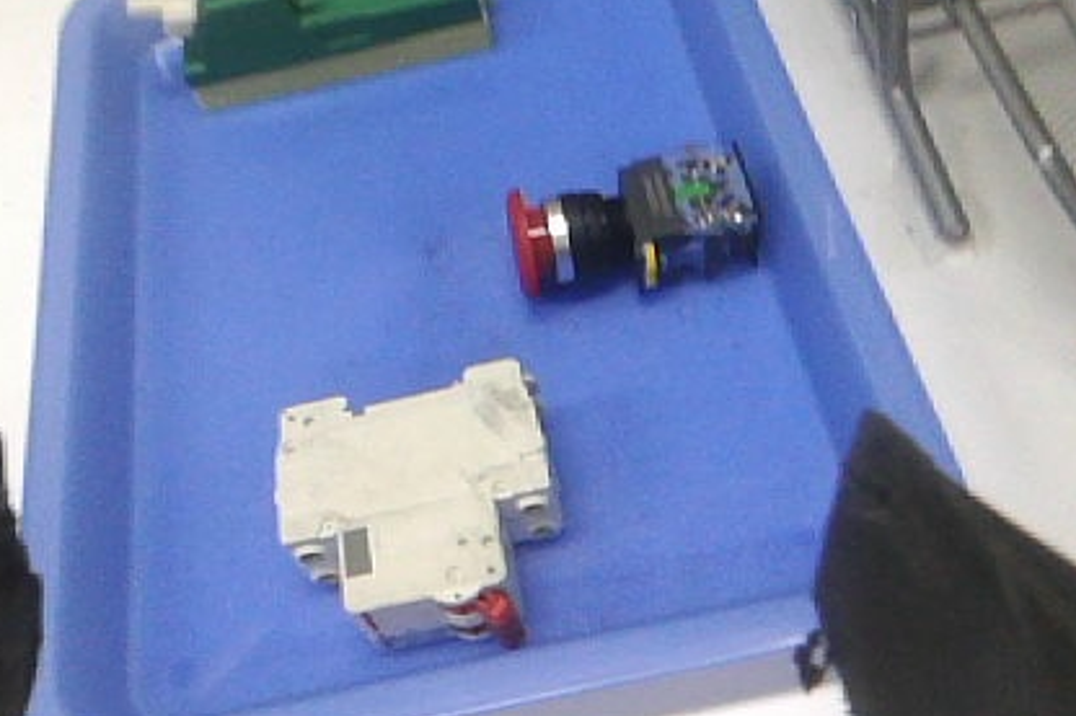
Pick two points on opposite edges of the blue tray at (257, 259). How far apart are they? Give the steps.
Physical size ≈ 25.6 cm
Edge pixels: (34, 389), (844, 216)
Size in the image = √((844 − 34)² + (389 − 216)²) = 828 px
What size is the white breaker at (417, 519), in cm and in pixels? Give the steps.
Physical size ≈ 7.5 cm
Edge pixels: (287, 546), (556, 492)
Size in the image = √((556 − 287)² + (546 − 492)²) = 274 px
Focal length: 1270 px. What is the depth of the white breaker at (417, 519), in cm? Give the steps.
Depth = focal length × physical size ÷ size in the image = 1270 × 7.5 ÷ 274 = 34.8 cm
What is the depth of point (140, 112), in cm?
50.6
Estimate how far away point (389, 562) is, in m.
0.337
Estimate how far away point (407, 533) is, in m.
0.340
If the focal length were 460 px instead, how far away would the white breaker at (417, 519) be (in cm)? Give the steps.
Depth = focal length × physical size ÷ size in the image = 460 × 7.5 ÷ 274 = 12.6 cm
